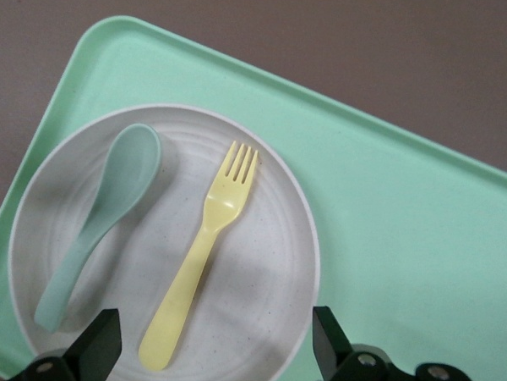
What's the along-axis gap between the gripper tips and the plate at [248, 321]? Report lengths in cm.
4.7 centimetres
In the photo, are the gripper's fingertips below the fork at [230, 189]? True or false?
True
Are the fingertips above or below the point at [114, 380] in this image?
Above
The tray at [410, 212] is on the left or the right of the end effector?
Right
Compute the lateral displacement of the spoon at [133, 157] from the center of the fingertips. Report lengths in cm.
Left 5.8 centimetres
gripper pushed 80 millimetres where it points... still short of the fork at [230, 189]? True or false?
False
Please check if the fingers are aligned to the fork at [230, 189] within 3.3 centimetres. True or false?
False
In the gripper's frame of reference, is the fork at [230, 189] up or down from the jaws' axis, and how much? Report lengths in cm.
Up 5.7 centimetres
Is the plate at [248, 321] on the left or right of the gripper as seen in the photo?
Right
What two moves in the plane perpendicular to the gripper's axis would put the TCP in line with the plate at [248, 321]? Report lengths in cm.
Right 1.8 centimetres, then down 2.9 centimetres
